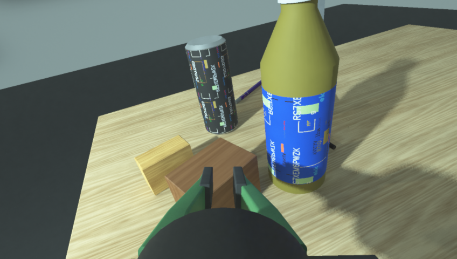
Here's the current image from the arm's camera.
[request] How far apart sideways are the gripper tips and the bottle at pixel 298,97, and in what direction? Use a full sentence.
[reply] With respect to the gripper tips, the lateral displacement of the bottle at pixel 298,97 is 0.058 m right.
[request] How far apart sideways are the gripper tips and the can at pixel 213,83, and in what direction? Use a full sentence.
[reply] With respect to the gripper tips, the lateral displacement of the can at pixel 213,83 is 0.012 m left.
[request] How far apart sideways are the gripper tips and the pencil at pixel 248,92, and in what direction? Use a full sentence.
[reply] With respect to the gripper tips, the lateral displacement of the pencil at pixel 248,92 is 0.049 m right.
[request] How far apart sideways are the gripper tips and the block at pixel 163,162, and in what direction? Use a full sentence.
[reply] With respect to the gripper tips, the lateral displacement of the block at pixel 163,162 is 0.067 m left.
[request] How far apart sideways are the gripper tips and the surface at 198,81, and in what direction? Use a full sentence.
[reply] With respect to the gripper tips, the lateral displacement of the surface at 198,81 is 0.032 m left.
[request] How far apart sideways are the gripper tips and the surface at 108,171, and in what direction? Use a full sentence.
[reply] With respect to the gripper tips, the lateral displacement of the surface at 108,171 is 0.160 m left.
